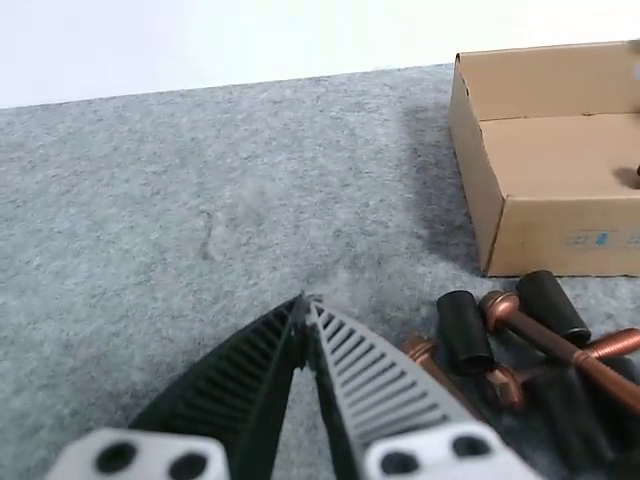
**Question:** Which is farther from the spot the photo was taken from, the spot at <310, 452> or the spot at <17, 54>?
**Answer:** the spot at <17, 54>

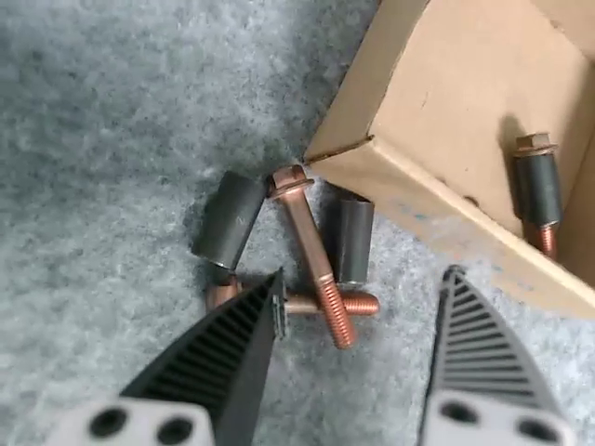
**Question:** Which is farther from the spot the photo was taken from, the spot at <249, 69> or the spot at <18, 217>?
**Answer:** the spot at <249, 69>

